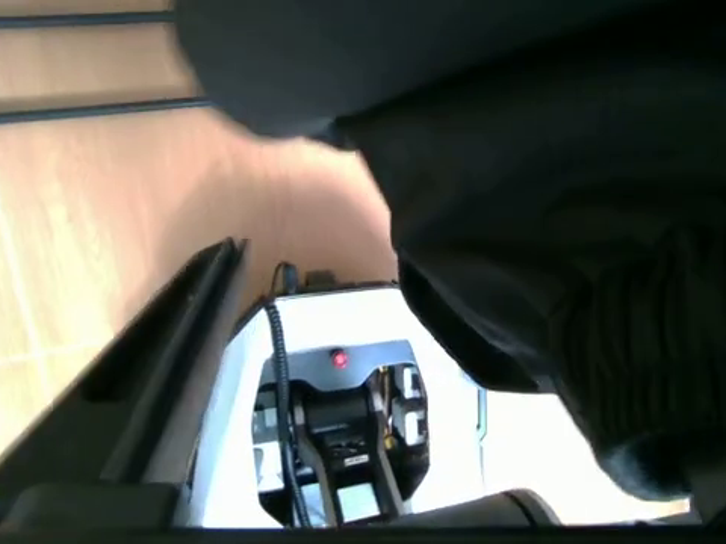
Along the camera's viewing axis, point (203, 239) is 42.2 in out.
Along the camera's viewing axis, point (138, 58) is 39.3 in out.
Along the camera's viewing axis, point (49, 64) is 38.0 in out.
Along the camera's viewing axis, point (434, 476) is 39.5 in out.
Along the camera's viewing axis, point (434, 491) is 39.7 in out.
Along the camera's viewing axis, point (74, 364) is 41.0 in out.
